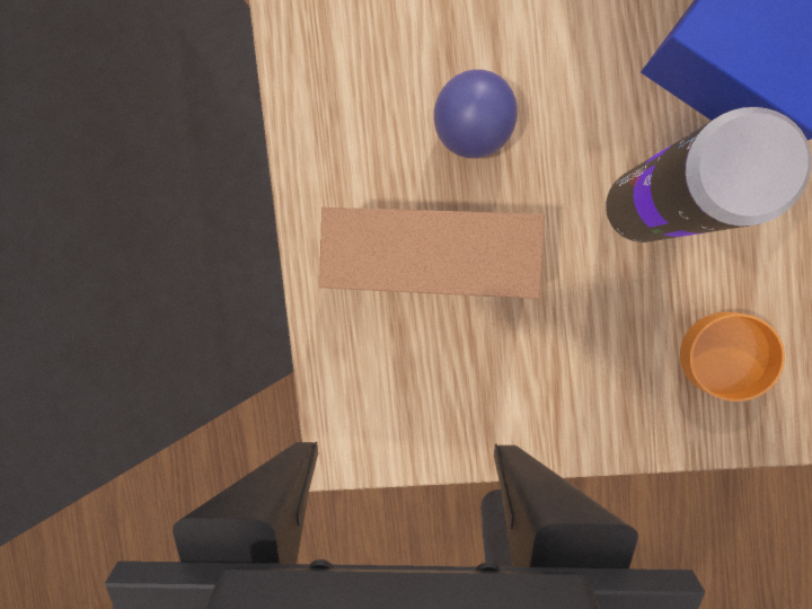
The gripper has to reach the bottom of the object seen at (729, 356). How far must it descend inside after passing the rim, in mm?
roughly 14 mm

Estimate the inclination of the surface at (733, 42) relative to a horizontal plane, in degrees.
roughly 0 deg

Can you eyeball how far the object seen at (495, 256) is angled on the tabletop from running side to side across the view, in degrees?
roughly 3 deg

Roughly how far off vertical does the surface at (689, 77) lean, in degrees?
roughly 0 deg

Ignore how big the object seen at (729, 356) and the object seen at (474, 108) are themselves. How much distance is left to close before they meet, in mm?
roughly 187 mm

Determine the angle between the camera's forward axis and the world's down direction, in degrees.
roughly 8 deg

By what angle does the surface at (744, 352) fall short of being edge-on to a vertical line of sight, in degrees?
roughly 90 deg

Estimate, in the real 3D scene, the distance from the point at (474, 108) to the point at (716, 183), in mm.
roughly 146 mm

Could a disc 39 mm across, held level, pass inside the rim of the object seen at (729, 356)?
yes

